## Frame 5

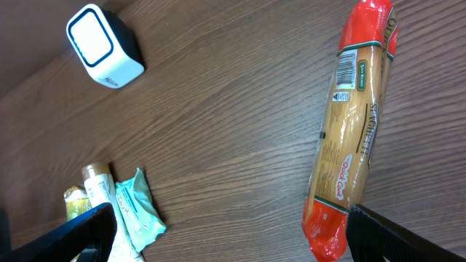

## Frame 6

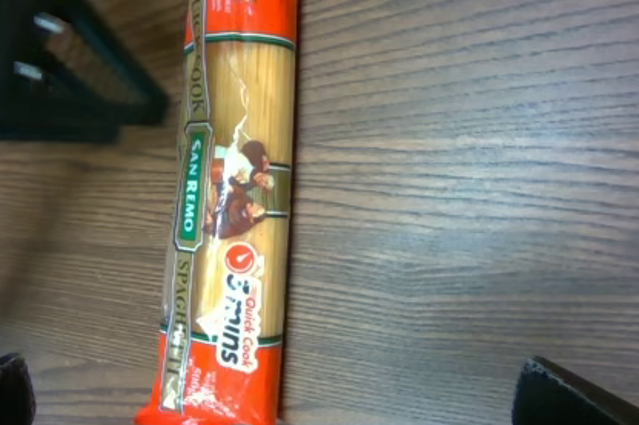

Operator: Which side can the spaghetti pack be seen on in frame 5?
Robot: right
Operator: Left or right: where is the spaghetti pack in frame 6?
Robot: left
